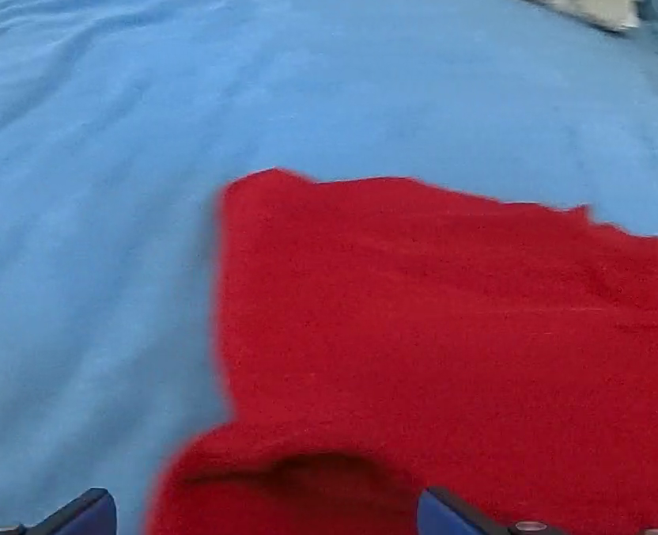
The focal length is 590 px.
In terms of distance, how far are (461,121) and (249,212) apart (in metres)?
0.233

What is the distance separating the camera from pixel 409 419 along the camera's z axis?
0.202 metres

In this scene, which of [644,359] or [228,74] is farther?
[228,74]

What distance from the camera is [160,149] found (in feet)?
1.044

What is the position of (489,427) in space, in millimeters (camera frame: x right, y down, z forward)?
(61, 58, 207)

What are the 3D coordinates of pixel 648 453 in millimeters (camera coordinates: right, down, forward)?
(140, 73, 216)

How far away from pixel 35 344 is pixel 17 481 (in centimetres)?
6.1

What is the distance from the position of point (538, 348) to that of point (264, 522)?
0.479 ft

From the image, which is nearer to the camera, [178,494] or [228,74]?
[178,494]

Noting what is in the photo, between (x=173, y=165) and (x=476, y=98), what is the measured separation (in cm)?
29.2

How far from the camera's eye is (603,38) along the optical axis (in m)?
0.882

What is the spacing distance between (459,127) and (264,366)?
294 millimetres

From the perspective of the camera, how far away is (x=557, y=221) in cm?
34.6

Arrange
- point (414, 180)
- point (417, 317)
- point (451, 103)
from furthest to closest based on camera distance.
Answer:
point (451, 103) > point (414, 180) > point (417, 317)

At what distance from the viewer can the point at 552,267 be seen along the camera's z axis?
0.307m

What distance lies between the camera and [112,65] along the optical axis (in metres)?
0.384

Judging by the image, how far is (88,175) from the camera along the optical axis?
0.945ft

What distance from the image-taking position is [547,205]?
1.233ft

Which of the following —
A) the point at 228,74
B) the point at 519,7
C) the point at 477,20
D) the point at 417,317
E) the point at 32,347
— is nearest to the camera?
the point at 32,347

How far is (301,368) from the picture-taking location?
208 millimetres

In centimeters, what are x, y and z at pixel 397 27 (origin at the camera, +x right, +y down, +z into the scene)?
(7.7, -25.8, 59.0)

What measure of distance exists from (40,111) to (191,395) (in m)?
0.227

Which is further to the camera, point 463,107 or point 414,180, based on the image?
point 463,107
